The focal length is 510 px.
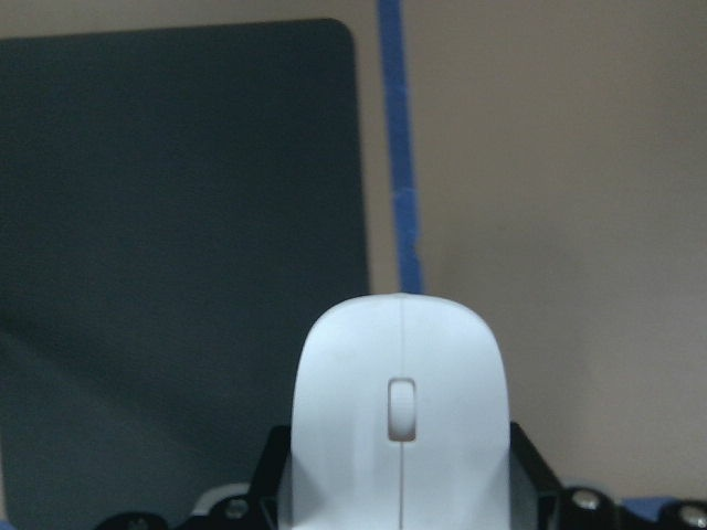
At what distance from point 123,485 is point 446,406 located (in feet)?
0.53

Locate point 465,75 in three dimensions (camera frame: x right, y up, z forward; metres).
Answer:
(0.045, 0.077, 0.210)

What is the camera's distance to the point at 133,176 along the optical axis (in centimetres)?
21.5

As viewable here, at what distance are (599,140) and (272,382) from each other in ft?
0.55

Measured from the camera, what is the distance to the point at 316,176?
0.698 ft

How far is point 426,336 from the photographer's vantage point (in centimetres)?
13.8

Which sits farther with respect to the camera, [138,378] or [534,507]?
[138,378]

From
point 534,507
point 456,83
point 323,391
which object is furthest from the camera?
point 456,83

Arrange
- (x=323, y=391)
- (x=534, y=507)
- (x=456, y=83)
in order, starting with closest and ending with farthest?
(x=534, y=507)
(x=323, y=391)
(x=456, y=83)

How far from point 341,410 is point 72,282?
14.4 cm

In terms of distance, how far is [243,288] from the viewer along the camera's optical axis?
21.5 centimetres

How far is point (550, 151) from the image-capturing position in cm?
21.0

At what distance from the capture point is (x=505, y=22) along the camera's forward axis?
0.683 ft

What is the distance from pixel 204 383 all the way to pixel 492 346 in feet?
0.43

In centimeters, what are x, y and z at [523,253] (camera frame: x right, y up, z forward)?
(6.9, 0.5, 21.3)

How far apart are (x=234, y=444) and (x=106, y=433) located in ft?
0.18

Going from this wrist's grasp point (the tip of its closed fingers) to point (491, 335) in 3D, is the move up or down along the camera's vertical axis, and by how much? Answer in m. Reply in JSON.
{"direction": "up", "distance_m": 0.039}

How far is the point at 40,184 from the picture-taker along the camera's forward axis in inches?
8.51

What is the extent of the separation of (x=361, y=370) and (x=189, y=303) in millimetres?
106

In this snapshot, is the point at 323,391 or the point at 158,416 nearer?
the point at 323,391

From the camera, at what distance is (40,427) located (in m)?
0.22

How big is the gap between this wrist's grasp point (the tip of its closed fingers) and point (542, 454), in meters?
0.09

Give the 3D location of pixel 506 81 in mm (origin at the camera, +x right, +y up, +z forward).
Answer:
(61, 75, 209)

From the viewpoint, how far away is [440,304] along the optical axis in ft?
0.46

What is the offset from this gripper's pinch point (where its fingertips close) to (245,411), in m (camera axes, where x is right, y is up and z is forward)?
(-0.058, -0.004, 0.057)

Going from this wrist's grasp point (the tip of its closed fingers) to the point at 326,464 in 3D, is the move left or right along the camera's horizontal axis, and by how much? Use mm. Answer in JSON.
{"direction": "left", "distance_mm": 20}
